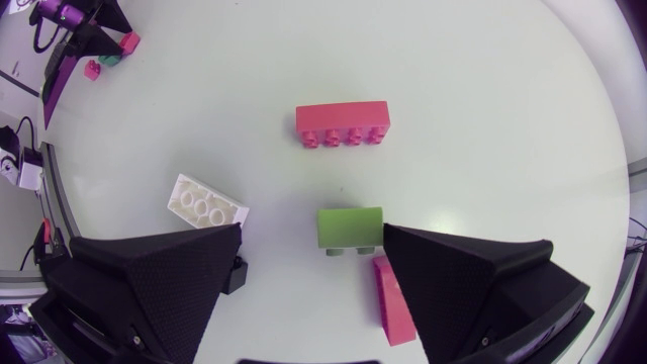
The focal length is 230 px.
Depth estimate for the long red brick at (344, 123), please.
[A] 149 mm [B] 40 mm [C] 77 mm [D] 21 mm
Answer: [A]
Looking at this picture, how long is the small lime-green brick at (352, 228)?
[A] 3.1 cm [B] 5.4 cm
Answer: [A]
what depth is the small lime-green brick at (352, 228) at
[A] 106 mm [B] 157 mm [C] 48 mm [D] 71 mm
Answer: [A]
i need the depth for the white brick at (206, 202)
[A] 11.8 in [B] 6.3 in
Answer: [B]
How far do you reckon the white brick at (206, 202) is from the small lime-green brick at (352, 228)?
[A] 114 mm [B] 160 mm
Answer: [A]
